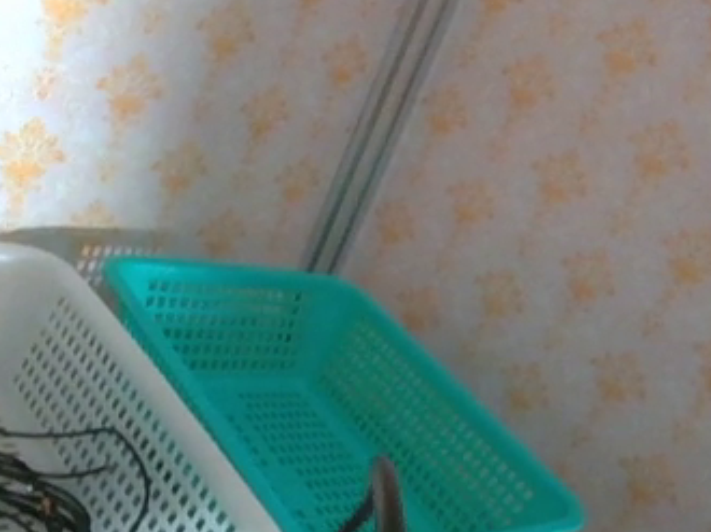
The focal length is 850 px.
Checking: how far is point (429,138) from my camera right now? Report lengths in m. Roughly 0.855 m.
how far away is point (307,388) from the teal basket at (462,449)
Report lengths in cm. Straight line: 18.8 cm.
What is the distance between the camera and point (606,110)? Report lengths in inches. Looks like 29.1 in.
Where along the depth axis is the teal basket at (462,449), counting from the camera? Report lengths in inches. Around 26.9 in.
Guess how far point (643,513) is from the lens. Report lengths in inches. Roughly 28.2 in.
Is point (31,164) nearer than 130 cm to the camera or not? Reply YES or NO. YES
